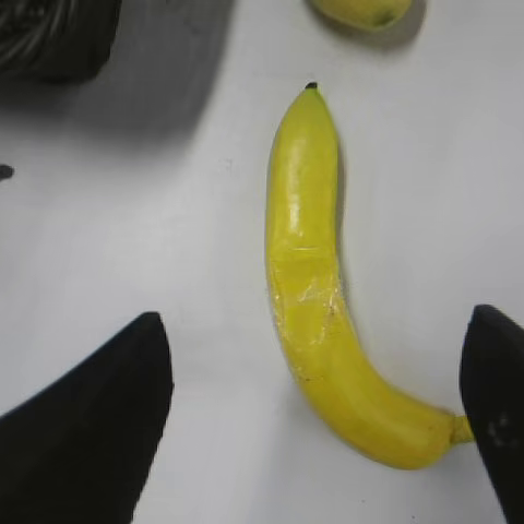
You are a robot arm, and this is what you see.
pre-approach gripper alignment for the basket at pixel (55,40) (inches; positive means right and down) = [-3.4, -2.4]
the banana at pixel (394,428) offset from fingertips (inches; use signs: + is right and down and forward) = [1.2, 3.4, 2.7]
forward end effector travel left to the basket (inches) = 3.6
